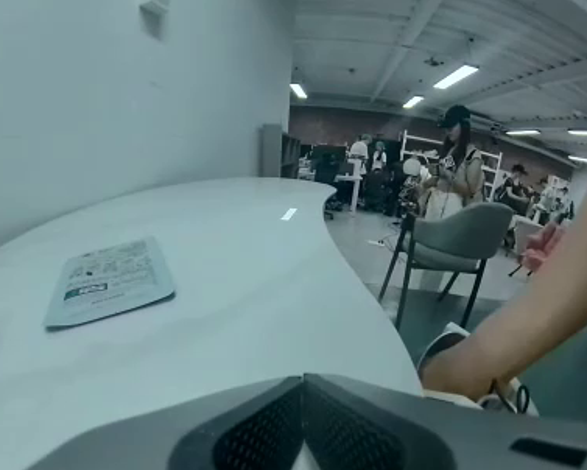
more distant: the flat sachet located at [109, 280] or the spot at [167, 354] - The flat sachet located at [109, 280].
depth reading for the grey chair located at [458, 242] - 92cm.
the flat sachet located at [109, 280] to the spot at [136, 133] dist - 58cm.
distance camera to the spot at [106, 179] - 51cm.
